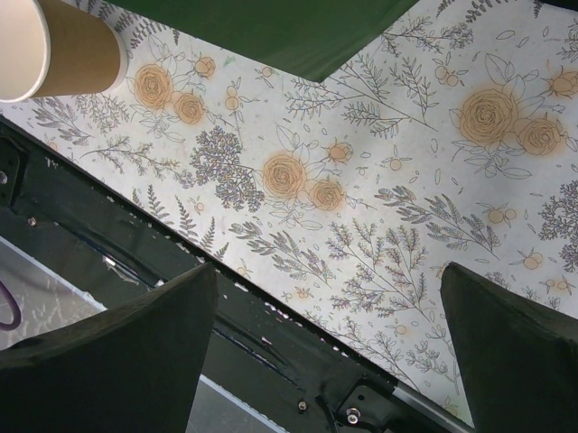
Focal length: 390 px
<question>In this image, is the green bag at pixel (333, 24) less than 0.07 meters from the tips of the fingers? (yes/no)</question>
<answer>No.</answer>
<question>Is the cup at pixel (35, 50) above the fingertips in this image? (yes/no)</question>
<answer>Yes.</answer>
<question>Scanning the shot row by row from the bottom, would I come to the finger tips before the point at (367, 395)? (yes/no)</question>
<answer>No.</answer>
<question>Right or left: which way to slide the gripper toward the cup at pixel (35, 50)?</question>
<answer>Left.</answer>
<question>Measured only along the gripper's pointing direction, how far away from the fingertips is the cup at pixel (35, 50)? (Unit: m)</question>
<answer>Approx. 0.18 meters.</answer>
